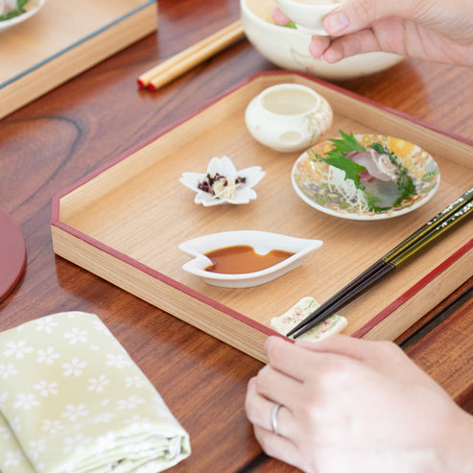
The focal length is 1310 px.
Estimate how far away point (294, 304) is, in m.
0.908
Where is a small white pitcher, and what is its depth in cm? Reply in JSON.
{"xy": [288, 117], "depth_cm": 103.4}
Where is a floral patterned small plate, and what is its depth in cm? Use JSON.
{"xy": [343, 198], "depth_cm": 98.6}
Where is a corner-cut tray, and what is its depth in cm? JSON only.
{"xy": [167, 217], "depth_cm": 98.5}
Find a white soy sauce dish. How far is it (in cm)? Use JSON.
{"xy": [251, 242], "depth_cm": 94.6}
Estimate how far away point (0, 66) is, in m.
1.145
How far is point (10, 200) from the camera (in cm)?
100.7
